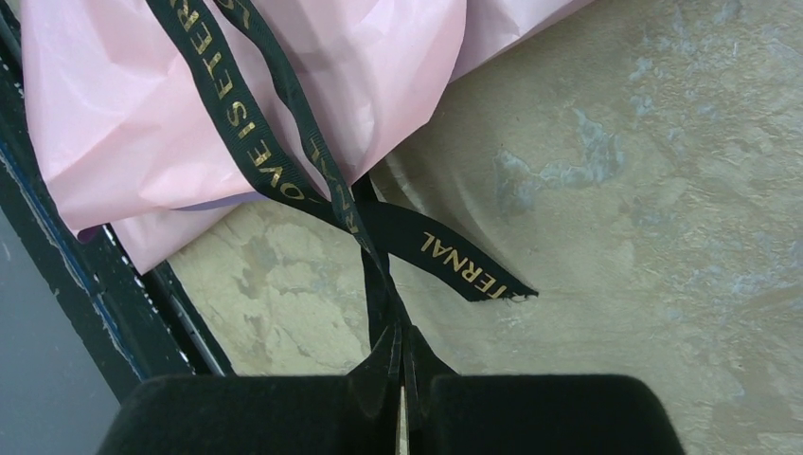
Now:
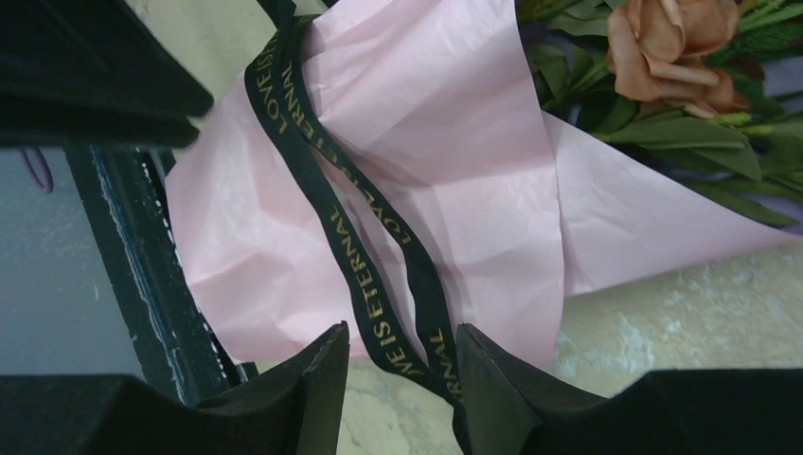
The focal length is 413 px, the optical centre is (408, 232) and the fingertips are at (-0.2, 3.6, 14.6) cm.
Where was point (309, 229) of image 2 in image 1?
[173, 74]
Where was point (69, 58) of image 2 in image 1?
out of view
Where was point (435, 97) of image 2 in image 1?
out of view
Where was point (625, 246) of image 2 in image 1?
out of view
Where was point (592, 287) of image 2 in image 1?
[519, 33]
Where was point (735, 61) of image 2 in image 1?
out of view
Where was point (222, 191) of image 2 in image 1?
[50, 41]
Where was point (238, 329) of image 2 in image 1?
[85, 207]
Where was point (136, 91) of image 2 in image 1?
out of view
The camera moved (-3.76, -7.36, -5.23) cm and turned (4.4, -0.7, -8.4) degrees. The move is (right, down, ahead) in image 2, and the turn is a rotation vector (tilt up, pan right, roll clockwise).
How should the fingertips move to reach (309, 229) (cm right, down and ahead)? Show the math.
Same point in image 1: (173, 74)
Lens distortion: small
Without the rotation = (173, 74) rotated by (-4.4, 0.7, 8.4) degrees = (209, 79)
Disparity in y = 79 - 229 = -150 px
Pixels from centre = 79 - 232 = -153 px
Depth = (focal length * move down - pixels from centre * move ahead) / disparity = (413 * (-7.36) - (-153) * (-5.23)) / (-150) = (-3039.68 - 800.19) / (-150) = -3839.87 / (-150) = 25.6 cm
Right of the camera = (x - centre x) * depth / focal length = (309 - 408) * 25.6 / 413 = -6.1 cm
Down from the camera = (y - centre y) * depth / focal length = (229 - 232) * 25.6 / 413 = -0.2 cm
From the fingertips = (right, down, depth) - fingertips = (-6.1, -0.2, 25.6) - (-0.2, 3.6, 14.6) = (-5.9, -3.8, 11.0) cm
Would the fingertips close on that exact spot? no
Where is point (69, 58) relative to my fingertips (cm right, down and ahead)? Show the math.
Same point in image 1: out of view, so can't triangulate
Estimated depth ≈ 14.4 cm
Right of the camera ≈ -12.0 cm
Down from the camera ≈ -6.2 cm
From the fingertips = (right, down, depth) - fingertips = (-12.0, -6.2, 14.4) - (-0.2, 3.6, 14.6) = (-11.8, -9.8, -0.2) cm
Would the fingertips close on that exact spot? no
